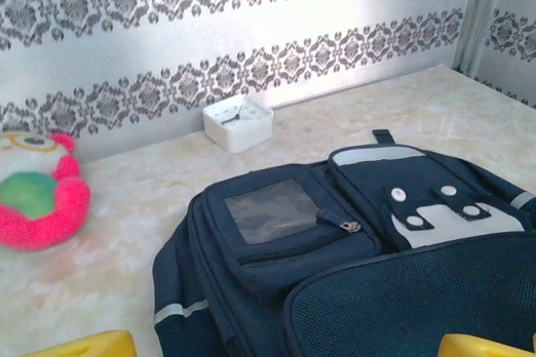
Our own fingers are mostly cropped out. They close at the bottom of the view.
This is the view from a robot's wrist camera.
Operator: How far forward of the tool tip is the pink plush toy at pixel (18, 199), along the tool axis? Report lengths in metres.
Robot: Approximately 0.320 metres
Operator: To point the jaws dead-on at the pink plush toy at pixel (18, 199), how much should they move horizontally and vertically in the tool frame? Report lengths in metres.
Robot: 0.289 metres to the left, 0.111 metres down
